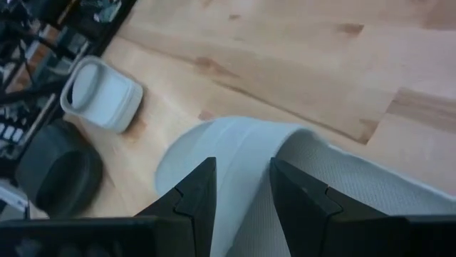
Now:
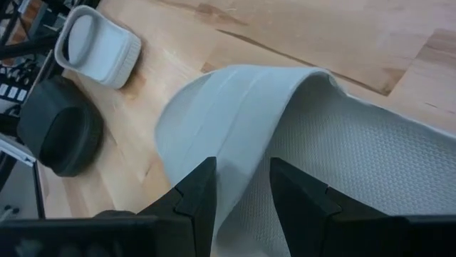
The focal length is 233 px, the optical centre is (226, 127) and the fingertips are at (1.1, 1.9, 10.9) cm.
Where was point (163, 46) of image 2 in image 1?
[163, 93]
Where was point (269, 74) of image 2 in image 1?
[262, 127]
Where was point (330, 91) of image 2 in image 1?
[313, 144]
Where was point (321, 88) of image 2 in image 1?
[306, 142]
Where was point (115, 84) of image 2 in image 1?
[117, 128]
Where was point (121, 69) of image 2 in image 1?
[123, 115]
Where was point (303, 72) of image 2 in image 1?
[290, 128]
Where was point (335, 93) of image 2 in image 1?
[318, 145]
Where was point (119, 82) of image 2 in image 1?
[121, 126]
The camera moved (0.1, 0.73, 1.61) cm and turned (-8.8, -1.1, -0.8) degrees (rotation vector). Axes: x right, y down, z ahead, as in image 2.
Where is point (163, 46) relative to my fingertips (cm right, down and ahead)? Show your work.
Same point in image 1: (163, 93)
Lens distortion: small
Corrected for the turn = (163, 93) rotated by (8.8, 1.1, 0.8) degrees = (166, 55)
Disparity in y = 55 - 46 = 9 px, too small to triangulate
Estimated depth: about 28.7 cm
Right of the camera = (x - centre x) * depth / focal length = (163 - 226) * 28.7 / 233 = -7.8 cm
Down from the camera = (y - centre y) * depth / focal length = (46 - 127) * 28.7 / 233 = -10.0 cm
From the fingertips = (right, down, depth) - fingertips = (-7.8, -10.0, 28.7) - (1.1, 1.9, 10.9) = (-8.9, -11.9, 17.8) cm
If I closed now, would that point be between the fingertips? no
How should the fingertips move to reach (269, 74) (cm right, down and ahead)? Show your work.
Same point in image 1: (262, 127)
Lens distortion: small
Corrected for the turn = (262, 127) rotated by (8.8, 1.1, 0.8) degrees = (267, 91)
Disparity in y = 91 - 74 = 17 px
Pixels from centre = 91 - 127 = -36 px
Depth = (focal length * move down - pixels from centre * move ahead) / disparity = (233 * 0.73 - (-36) * 1.61) / 17 = (170.09 - (-57.96)) / 17 = 228.05 / 17 = 13.4 cm
Right of the camera = (x - centre x) * depth / focal length = (269 - 226) * 13.4 / 233 = 2.5 cm
Down from the camera = (y - centre y) * depth / focal length = (74 - 127) * 13.4 / 233 = -3.0 cm
From the fingertips = (right, down, depth) - fingertips = (2.5, -3.0, 13.4) - (1.1, 1.9, 10.9) = (1.4, -4.9, 2.5) cm
If I closed now, would that point be between the fingertips? no
